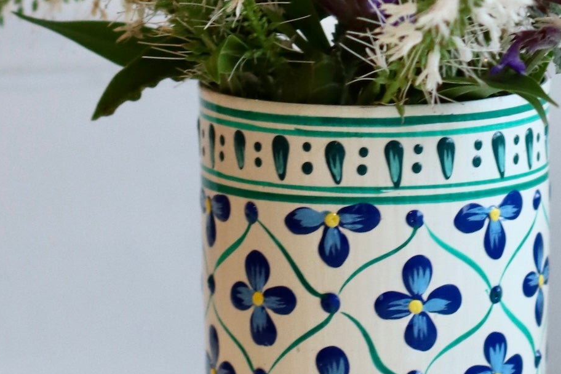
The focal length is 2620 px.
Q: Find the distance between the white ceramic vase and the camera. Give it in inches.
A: About 22.4 in
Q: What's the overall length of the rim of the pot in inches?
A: About 2.8 in
